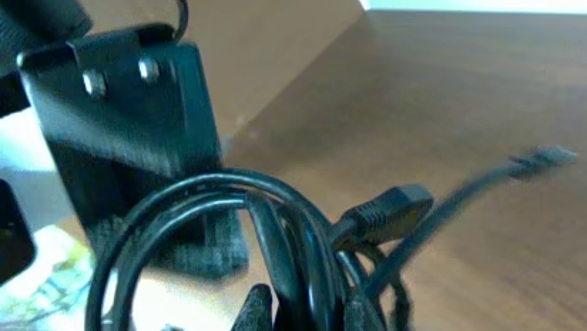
| point 2,67 depth (from camera) (metres) | 0.244 |
| range to point 563,326 (metres) | 0.397 |
| point 438,126 depth estimate (metres) | 0.674 |
| camera-to-point 86,2 distance (metres) | 0.817 |
| sensor-to-point 500,76 distance (metres) | 0.669 |
| distance camera to point 415,270 (metres) | 0.530 |
| Distance (point 415,270, point 438,126) (metres) | 0.242 |
